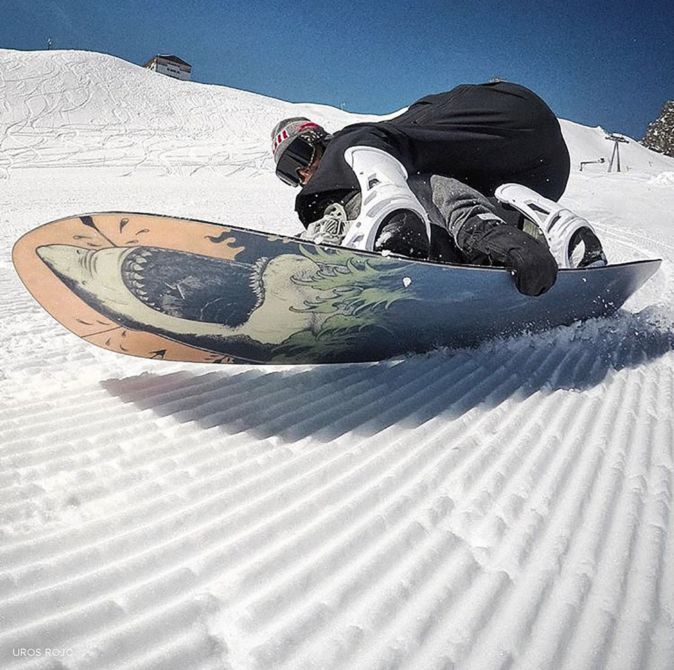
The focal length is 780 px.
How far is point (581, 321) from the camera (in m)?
2.336
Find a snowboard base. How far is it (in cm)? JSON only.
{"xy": [281, 292], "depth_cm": 177.9}
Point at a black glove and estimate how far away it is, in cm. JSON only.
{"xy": [509, 253], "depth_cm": 191.8}
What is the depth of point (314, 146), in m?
2.345
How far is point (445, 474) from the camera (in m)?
1.496
